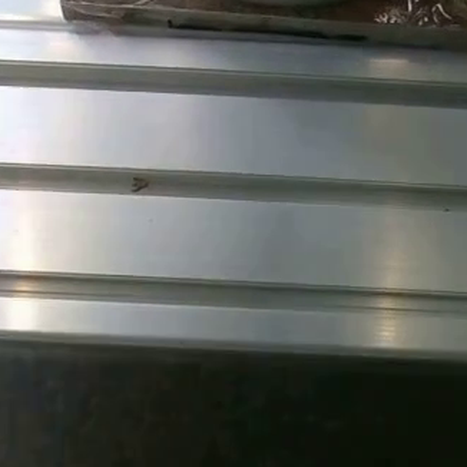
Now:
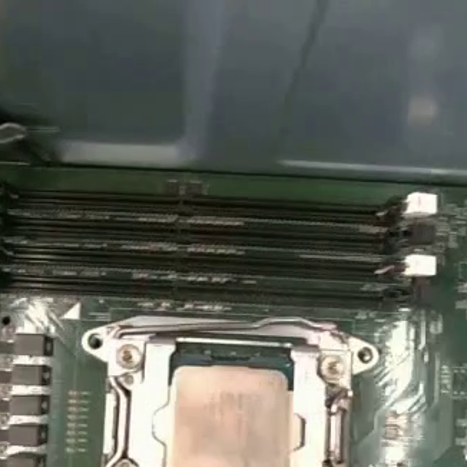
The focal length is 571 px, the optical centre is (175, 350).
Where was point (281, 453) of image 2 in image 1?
out of view
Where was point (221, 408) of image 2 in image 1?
out of view
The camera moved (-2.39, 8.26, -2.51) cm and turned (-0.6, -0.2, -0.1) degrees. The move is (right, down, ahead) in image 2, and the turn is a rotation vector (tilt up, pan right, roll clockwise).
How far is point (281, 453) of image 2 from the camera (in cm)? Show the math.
Same point in image 1: out of view, so can't triangulate
Depth by eye ≈ 18.9 cm
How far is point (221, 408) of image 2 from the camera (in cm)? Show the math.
Same point in image 1: out of view, so can't triangulate
Depth by eye ≈ 18.9 cm
